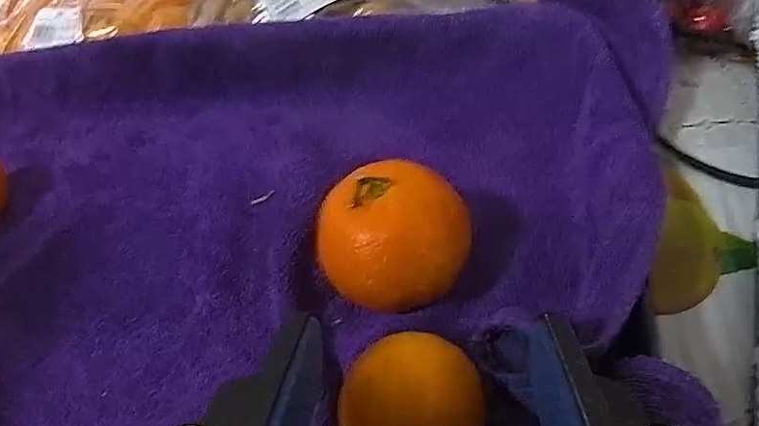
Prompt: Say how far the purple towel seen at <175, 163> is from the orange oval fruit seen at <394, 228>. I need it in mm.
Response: 122 mm

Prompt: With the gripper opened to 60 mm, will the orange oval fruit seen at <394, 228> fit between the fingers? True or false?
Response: True

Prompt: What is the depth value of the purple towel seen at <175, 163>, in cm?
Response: 22.7 cm

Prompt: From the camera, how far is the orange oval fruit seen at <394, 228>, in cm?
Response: 15.2 cm

